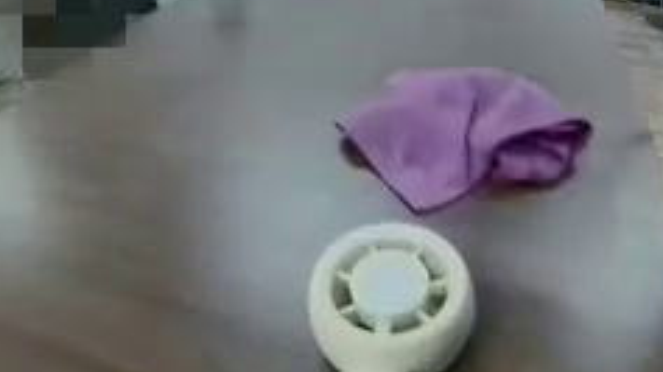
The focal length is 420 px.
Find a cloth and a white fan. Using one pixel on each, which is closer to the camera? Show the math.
Cloth: at (460, 130), depth ≈ 27.7 cm
White fan: at (384, 311), depth ≈ 16.9 cm
Comparison: 16.9 < 27.7
Closer: white fan
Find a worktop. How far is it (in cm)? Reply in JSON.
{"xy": [85, 286], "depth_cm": 25.5}
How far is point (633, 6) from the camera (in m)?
2.530
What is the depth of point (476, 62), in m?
0.407
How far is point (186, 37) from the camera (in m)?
0.589
